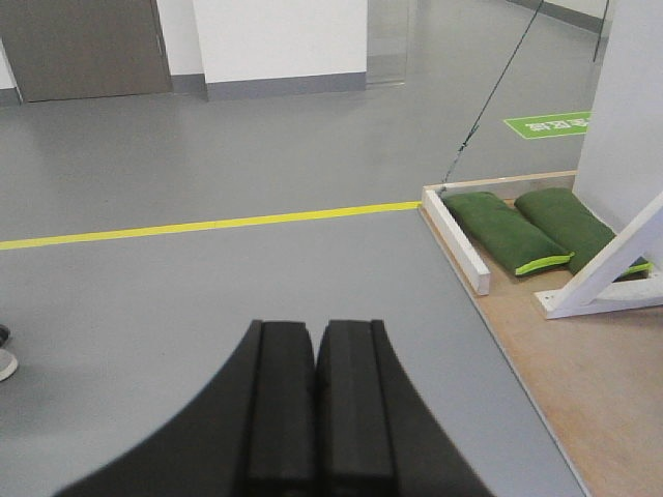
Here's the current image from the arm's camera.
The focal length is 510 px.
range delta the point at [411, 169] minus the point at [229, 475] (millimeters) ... 2086
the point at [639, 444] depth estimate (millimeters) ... 1033
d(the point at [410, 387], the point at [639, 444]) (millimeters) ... 1184
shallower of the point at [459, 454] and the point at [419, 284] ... point at [459, 454]
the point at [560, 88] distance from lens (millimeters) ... 2918
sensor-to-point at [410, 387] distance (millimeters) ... 116
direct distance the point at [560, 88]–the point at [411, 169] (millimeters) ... 1349
